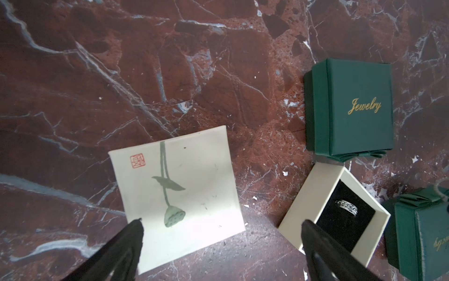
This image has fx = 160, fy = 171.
The real width of the lid is roughly 3.3 in.
The lid is at a depth of 4.8 in.
